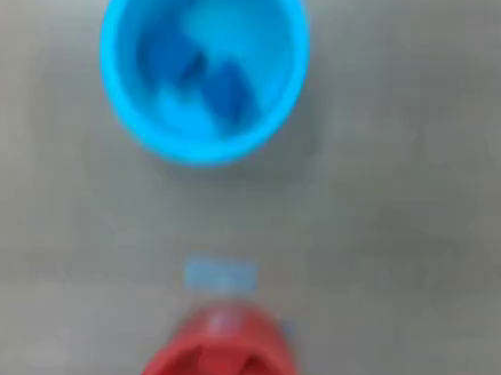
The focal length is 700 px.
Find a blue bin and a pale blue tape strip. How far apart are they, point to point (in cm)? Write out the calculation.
Blue bin: at (231, 2), depth: about 39.0 cm
Pale blue tape strip: at (219, 277), depth: about 42.9 cm
Gap in the image plane: about 15.8 cm
Depth gap = 42.9 - 39.0 = 3.9 cm
Straight-line distance = sqrt(gap in the image plane^2 + depth gap^2) = sqrt(15.8^2 + 3.9^2) = 16.3 cm
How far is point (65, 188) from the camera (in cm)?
42.6
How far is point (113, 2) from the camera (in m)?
0.329
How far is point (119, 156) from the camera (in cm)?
41.9
